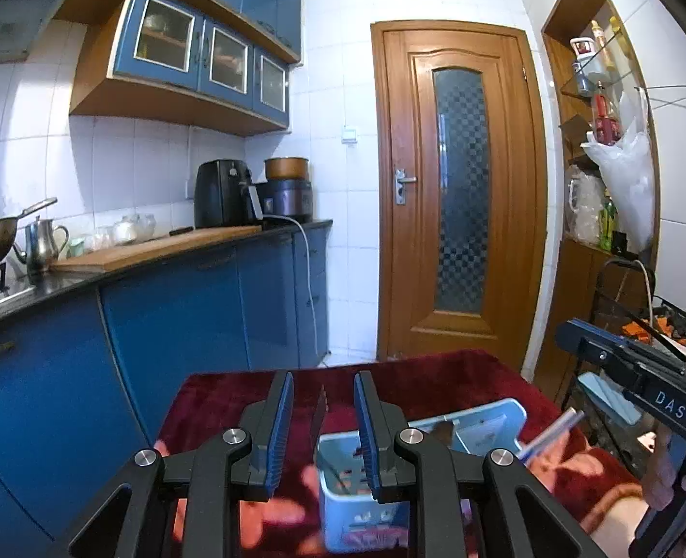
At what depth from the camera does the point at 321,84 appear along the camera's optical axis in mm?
1392

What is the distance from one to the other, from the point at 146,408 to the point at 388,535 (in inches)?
24.41

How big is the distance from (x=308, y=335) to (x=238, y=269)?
0.656 meters

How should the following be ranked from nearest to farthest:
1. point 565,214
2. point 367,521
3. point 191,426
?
point 367,521 < point 191,426 < point 565,214

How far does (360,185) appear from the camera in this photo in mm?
1486

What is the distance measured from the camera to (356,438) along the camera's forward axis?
0.209 meters

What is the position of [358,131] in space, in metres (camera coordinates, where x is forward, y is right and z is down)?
(1.417, 0.088, -0.762)

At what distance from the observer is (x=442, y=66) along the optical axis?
119.2 cm

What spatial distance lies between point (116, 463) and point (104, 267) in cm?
43.4

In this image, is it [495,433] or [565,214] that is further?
[565,214]

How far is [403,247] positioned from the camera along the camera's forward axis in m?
1.490

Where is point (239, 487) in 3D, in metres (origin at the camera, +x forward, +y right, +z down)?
(0.059, -0.026, 0.052)

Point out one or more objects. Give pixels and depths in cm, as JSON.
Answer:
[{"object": "blue caddy", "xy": [362, 507], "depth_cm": 15.4}]

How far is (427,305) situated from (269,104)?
4.308 feet

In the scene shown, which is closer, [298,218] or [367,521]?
[367,521]

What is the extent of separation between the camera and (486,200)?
4.329 ft

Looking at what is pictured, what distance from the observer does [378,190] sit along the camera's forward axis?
1467 millimetres

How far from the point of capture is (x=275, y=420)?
0.274 feet
